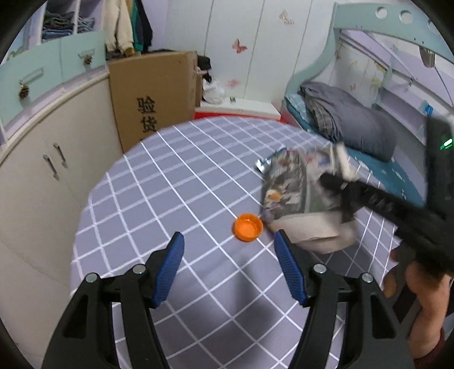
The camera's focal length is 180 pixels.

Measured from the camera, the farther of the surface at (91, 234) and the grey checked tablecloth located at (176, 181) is the grey checked tablecloth located at (176, 181).
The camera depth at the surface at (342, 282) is 61 mm.
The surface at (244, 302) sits 136 mm from the camera.
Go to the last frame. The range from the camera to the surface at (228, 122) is 368 mm.
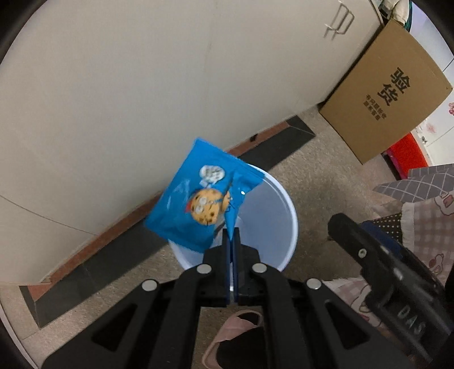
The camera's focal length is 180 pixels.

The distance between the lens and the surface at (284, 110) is 612 mm.
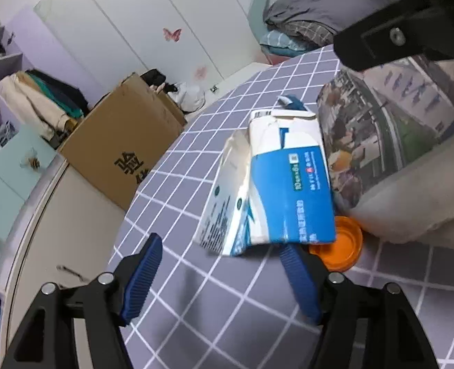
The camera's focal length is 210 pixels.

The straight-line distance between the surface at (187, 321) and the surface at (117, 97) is 790 mm.
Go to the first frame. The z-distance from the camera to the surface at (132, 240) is 163 mm.
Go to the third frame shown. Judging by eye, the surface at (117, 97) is 674 mm from the camera.
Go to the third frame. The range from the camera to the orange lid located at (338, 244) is 102 mm.
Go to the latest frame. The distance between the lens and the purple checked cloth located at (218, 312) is 121 mm.
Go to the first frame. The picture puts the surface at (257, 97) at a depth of 1448 mm.
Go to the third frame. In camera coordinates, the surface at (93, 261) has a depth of 652 mm.
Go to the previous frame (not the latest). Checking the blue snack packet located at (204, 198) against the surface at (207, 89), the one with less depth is the blue snack packet located at (204, 198).
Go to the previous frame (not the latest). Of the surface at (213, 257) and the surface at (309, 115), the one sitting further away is the surface at (309, 115).
